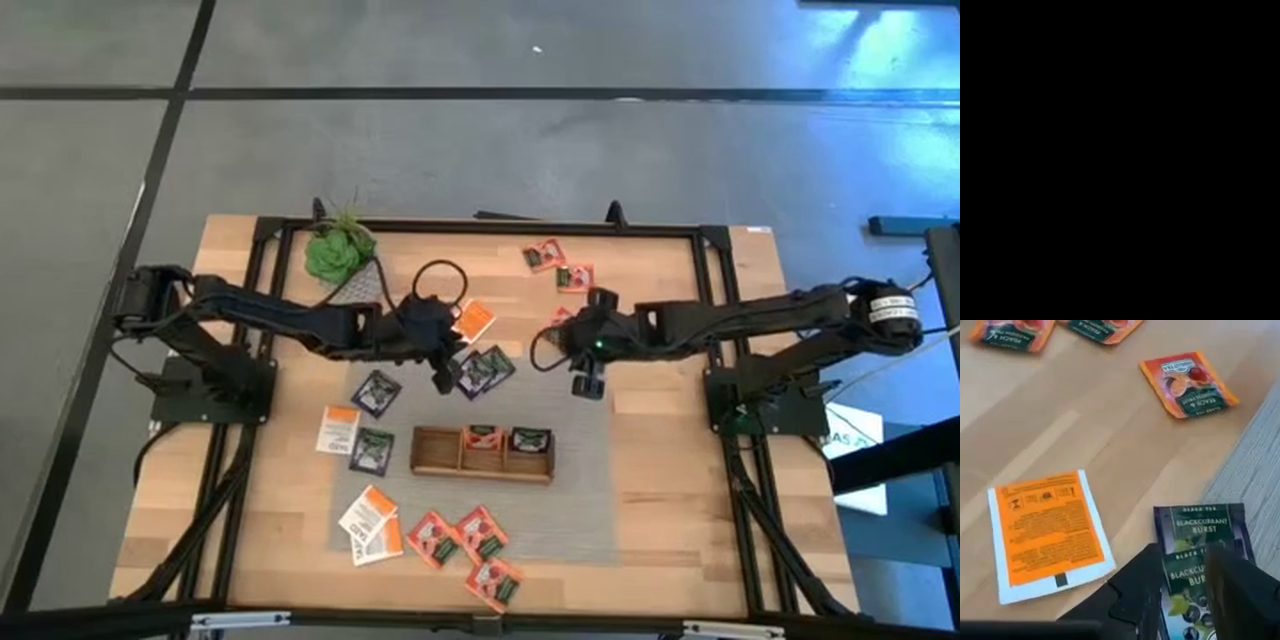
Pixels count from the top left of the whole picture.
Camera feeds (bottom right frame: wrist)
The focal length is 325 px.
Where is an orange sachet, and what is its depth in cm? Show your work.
Position in the image: (1047, 532)
Endpoints: (995, 547), (1101, 522)
Apparent span = √((1101 − 995)² + (547 − 522)²) = 109 px
True span ≈ 6.5 cm
Depth = focal length × true span / apparent span = 325 × 6.5 / 109 = 19.4 cm
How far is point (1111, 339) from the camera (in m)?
0.309
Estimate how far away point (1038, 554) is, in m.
0.196
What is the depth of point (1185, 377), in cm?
29.9
